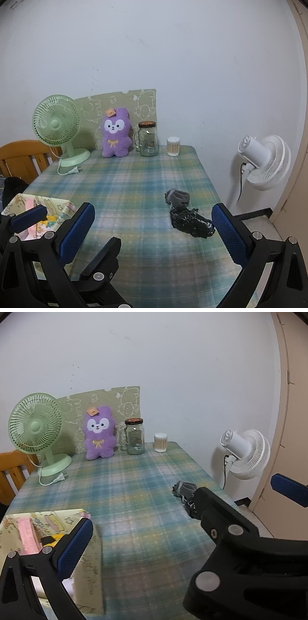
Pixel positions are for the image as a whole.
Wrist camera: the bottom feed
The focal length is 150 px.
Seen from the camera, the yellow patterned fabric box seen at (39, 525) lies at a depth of nineteen centimetres.
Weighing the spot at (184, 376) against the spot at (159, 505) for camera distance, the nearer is the spot at (159, 505).
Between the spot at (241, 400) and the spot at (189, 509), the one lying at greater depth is the spot at (241, 400).
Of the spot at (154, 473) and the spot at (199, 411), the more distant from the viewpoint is the spot at (199, 411).
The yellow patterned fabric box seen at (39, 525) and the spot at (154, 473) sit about thirty-six centimetres from each other.
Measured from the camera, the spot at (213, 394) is sixty-seven centimetres away.
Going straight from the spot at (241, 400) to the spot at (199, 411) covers thirty-three centimetres.
